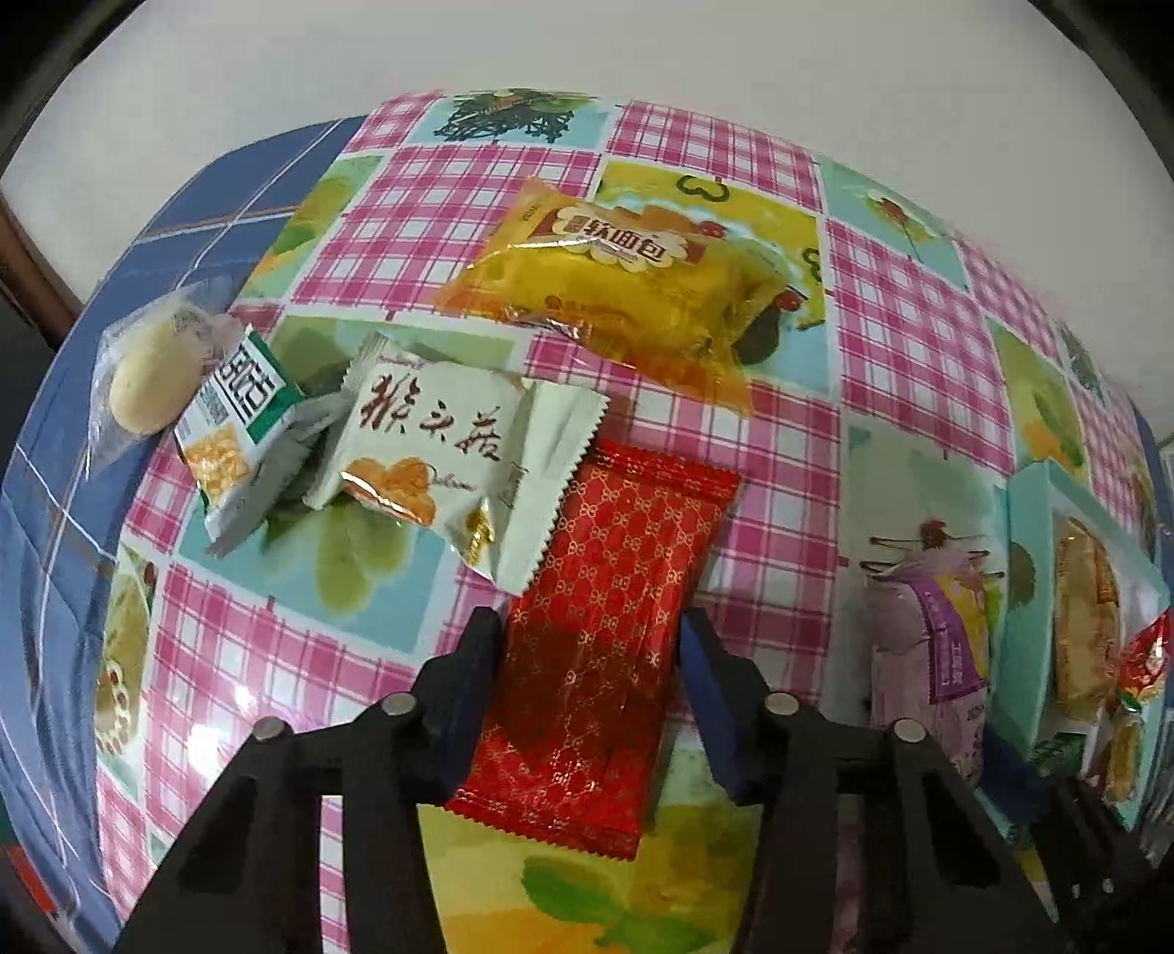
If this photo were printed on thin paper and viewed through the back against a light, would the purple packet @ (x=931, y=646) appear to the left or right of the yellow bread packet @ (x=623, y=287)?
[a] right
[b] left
b
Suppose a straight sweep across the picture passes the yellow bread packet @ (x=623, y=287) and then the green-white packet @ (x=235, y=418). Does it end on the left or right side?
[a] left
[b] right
a
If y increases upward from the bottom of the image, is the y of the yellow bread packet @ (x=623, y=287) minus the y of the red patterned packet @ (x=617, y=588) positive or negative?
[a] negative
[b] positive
b
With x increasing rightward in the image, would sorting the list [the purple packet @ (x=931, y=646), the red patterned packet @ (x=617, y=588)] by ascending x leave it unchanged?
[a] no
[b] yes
a
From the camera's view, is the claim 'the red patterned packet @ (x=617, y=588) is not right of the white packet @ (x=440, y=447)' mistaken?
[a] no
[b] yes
b
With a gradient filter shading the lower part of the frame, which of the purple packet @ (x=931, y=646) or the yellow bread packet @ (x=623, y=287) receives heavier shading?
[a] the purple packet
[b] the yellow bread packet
a
